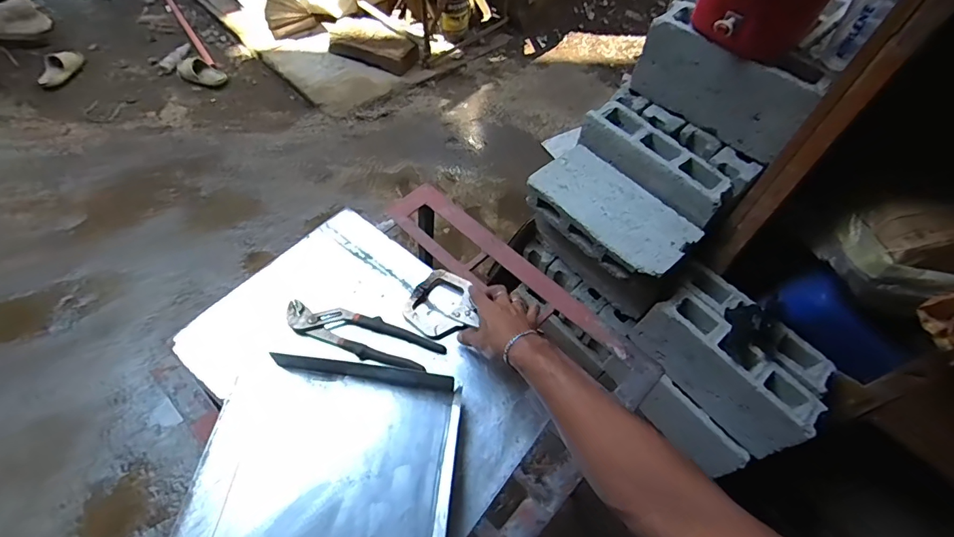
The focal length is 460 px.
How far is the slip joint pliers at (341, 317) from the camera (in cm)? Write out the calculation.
Opposite edges: (286, 317), (445, 354)
Real span across the line of sight ≈ 24.6 cm
Apparent span = √((445 - 286)² + (354 - 317)²) = 163 px
Depth = focal length · real span / apparent span = 460 · 24.6 / 163 = 69.4 cm
